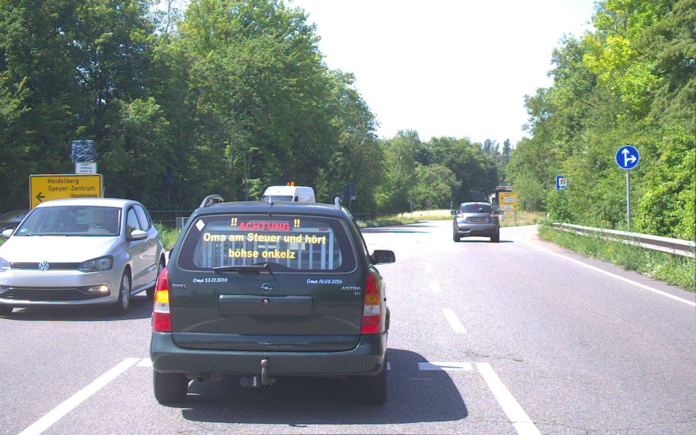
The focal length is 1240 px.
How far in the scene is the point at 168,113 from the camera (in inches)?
2519

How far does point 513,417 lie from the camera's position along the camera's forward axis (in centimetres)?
851

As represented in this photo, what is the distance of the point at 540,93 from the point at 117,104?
80.0 ft

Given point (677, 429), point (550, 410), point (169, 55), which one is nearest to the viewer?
point (677, 429)

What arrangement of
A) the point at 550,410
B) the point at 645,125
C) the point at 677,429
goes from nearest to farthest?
the point at 677,429
the point at 550,410
the point at 645,125

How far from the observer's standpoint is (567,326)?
14657 mm

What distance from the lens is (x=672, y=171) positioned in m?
31.8

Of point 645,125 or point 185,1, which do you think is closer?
point 645,125

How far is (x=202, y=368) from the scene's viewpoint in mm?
7994

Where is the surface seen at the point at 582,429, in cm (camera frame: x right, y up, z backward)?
(156, -142, -820)

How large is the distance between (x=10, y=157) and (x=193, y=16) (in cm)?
2382

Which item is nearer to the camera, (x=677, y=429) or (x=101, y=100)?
(x=677, y=429)

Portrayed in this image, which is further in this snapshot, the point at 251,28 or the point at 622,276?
the point at 251,28

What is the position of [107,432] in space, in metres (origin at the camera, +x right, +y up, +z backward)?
(-1.51, -1.39, -7.89)

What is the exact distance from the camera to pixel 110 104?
211 ft

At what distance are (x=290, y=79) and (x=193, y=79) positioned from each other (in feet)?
19.0

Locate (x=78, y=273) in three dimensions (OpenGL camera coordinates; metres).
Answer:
(-3.29, -0.73, -15.29)

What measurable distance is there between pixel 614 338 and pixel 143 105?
5179 centimetres

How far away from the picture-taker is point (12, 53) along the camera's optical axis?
5536 cm

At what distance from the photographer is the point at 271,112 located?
7465cm

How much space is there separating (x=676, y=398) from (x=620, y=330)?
4.91 m

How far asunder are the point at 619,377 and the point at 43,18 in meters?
47.5

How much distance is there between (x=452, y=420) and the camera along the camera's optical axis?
846cm
